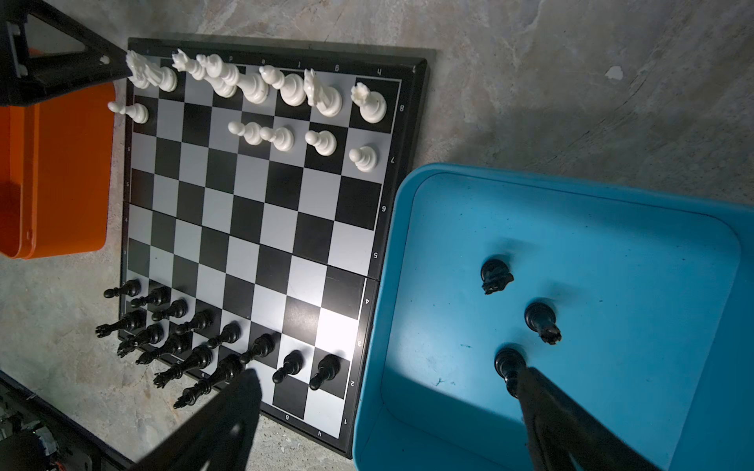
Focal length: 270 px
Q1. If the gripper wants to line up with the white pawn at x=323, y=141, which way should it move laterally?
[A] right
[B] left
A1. B

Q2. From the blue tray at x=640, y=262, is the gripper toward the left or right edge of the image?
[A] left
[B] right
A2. A

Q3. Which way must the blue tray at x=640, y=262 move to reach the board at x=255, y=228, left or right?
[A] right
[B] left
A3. B

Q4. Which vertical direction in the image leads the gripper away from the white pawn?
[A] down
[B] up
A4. A

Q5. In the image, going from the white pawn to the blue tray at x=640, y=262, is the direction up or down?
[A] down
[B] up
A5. A

